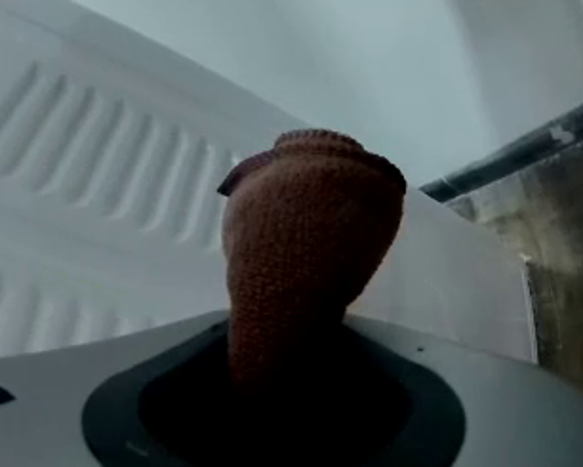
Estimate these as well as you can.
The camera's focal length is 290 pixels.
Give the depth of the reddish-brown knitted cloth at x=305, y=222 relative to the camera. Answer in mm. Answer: 79
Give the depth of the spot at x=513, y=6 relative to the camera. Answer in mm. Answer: 204
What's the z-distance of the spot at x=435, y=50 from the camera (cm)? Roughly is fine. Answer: 28
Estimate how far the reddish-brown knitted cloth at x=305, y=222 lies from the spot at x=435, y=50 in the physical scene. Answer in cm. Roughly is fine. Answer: 33
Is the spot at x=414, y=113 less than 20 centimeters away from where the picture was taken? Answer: No
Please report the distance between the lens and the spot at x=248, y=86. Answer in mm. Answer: 357
